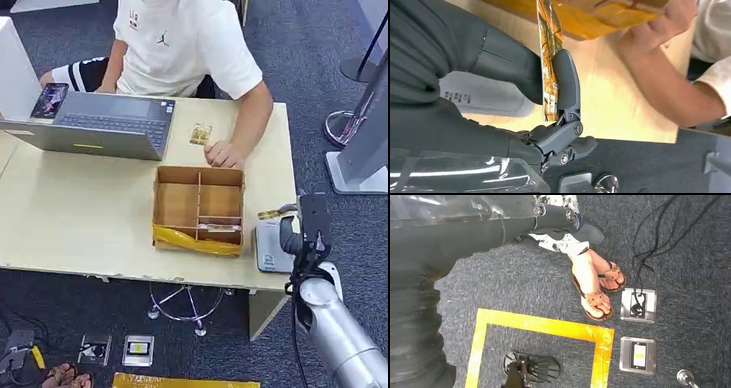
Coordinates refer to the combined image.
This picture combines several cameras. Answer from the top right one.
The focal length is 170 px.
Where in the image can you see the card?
(550, 60)

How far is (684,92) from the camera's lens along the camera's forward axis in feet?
1.298

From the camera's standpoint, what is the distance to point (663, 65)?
375mm

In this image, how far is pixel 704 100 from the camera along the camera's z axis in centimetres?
39.8
